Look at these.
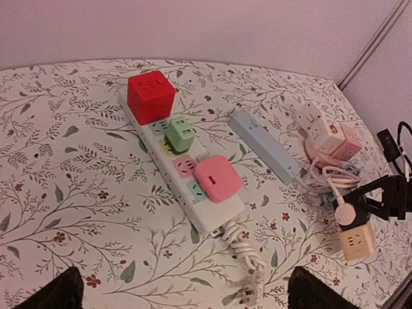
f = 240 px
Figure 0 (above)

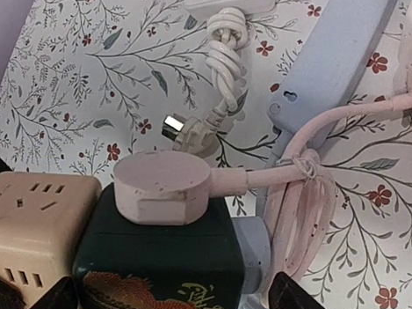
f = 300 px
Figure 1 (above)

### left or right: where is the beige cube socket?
left

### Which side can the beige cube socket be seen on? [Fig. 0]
right

